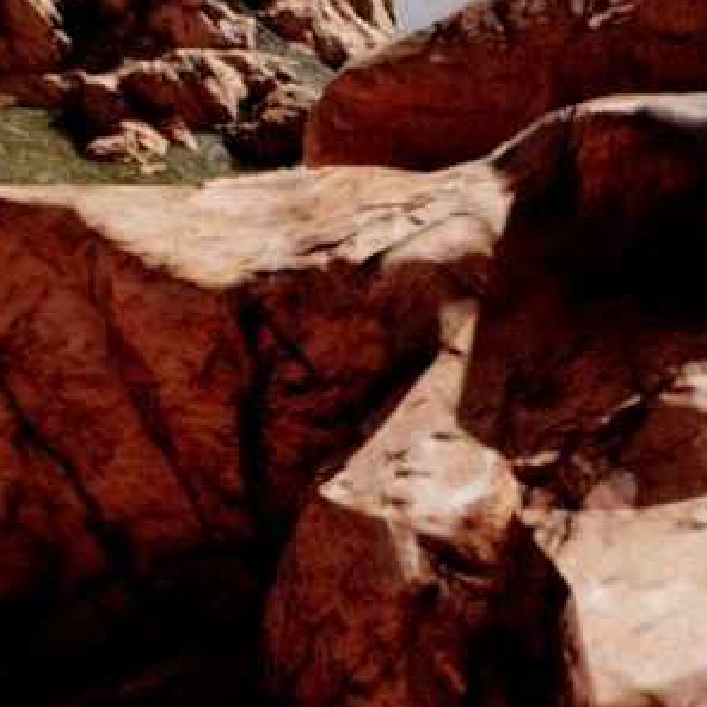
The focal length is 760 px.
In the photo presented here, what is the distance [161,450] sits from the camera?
18025mm

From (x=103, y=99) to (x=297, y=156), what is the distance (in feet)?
48.7

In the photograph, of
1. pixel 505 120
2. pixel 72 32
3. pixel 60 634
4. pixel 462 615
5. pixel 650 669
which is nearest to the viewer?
pixel 650 669

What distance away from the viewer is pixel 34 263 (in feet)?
64.7

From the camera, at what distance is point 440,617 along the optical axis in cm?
1080

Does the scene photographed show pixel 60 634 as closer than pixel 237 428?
No

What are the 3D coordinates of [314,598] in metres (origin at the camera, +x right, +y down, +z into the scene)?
(-0.58, 3.99, 12.33)

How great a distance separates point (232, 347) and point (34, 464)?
644 cm

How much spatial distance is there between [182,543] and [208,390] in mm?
3988

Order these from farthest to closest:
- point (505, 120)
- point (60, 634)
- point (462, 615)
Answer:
1. point (505, 120)
2. point (60, 634)
3. point (462, 615)

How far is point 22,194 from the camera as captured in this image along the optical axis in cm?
1996

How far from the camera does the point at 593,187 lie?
16195 mm

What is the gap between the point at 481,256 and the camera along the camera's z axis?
15.9 metres

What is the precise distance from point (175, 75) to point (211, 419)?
53.7 metres

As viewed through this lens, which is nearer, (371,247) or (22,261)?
(371,247)

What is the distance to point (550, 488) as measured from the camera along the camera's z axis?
1176cm

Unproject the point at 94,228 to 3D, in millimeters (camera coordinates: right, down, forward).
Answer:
(-5673, -2738, 18647)

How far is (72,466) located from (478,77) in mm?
15476

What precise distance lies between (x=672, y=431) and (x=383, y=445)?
4.86 metres

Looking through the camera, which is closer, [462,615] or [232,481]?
[462,615]

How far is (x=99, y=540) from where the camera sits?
63.2 ft

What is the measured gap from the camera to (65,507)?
64.1 feet

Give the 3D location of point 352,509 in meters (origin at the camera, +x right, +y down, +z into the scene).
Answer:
(0.04, 2.49, 11.99)
